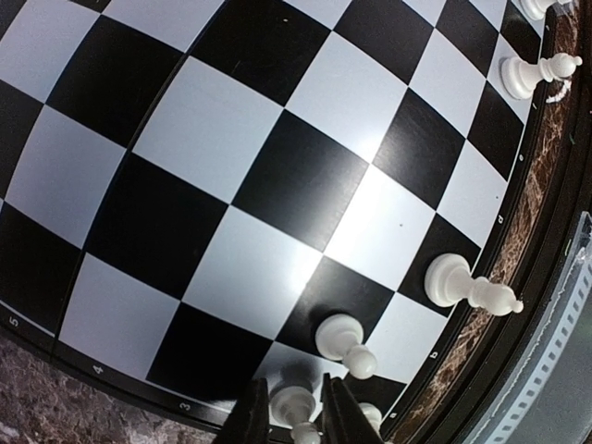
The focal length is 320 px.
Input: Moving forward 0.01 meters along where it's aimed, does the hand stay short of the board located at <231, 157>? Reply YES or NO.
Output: YES.
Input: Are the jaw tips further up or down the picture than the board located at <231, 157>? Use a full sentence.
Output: The jaw tips are further down in the picture.
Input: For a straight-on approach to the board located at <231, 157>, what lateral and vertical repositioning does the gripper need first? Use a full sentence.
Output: Lining up the fingers on the board located at <231, 157> means moving them 0.018 meters to the left and 0.069 meters up.
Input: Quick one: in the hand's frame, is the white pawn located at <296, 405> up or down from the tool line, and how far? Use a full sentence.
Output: Seen from the wrist camera, the white pawn located at <296, 405> sits off the gripper axis vertically, at 0.007 meters down.
